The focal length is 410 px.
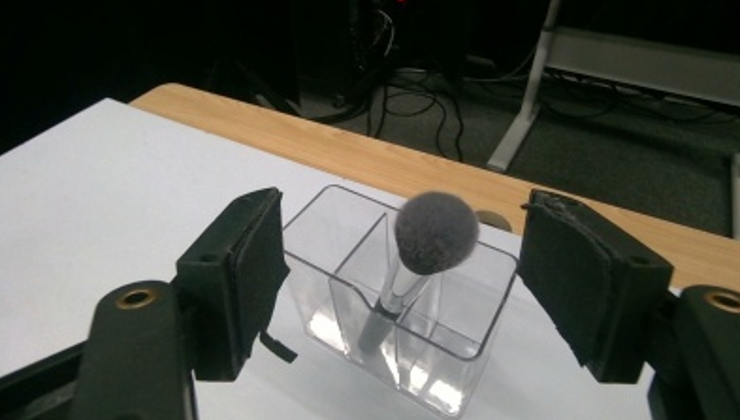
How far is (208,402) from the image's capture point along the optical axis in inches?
10.74

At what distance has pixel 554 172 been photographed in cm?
146.2

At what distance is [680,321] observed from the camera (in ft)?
0.210

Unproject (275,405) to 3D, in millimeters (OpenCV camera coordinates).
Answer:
(-62, 129, 269)

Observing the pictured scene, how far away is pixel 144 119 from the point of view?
0.533m

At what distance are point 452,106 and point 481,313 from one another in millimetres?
1662

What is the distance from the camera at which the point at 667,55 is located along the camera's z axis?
4.163 feet

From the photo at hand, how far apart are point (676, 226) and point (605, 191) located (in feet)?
3.682

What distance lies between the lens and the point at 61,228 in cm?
39.9

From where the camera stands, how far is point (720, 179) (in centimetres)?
140.1

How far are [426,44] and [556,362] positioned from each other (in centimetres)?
170.6

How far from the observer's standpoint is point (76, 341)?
0.311 m

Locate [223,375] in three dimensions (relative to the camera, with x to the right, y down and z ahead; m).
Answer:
(-0.028, 0.031, 0.077)

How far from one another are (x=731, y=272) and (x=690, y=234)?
0.044 metres

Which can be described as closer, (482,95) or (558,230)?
(558,230)

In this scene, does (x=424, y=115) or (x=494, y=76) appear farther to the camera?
(x=494, y=76)

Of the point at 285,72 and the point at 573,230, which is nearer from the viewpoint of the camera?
the point at 573,230

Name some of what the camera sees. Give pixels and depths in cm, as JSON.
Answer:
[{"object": "organizer", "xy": [449, 383], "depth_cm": 22.1}]
